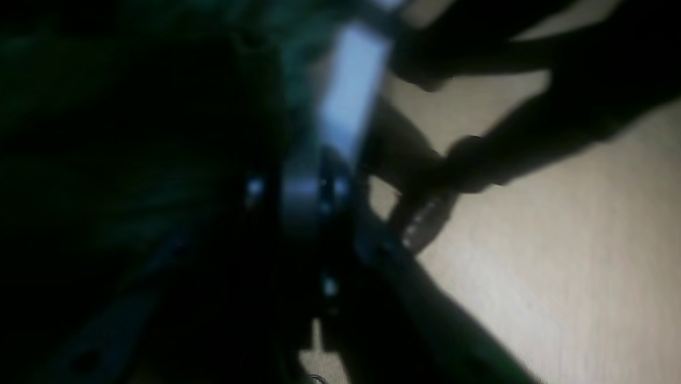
The distance from the camera to the point at x=587, y=353 comes out to 1.35 m.
The point at x=476, y=216 appears at a camera distance of 1.31 m.
From the viewpoint of this photo, the point at x=582, y=336 is 1.36 m away.
Measured point to point, the point at x=673, y=377 and the point at x=476, y=216 are 0.77 m apart.
Taking depth into account, the point at x=541, y=294 and the point at x=560, y=342 are 0.13 m apart.
The range from the camera to the point at x=541, y=294 is 1.34 m.
The estimated distance from the point at x=582, y=336 to the point at x=582, y=288 is 0.13 m.
The point at x=560, y=342 lies at roughly 1.32 m from the camera.
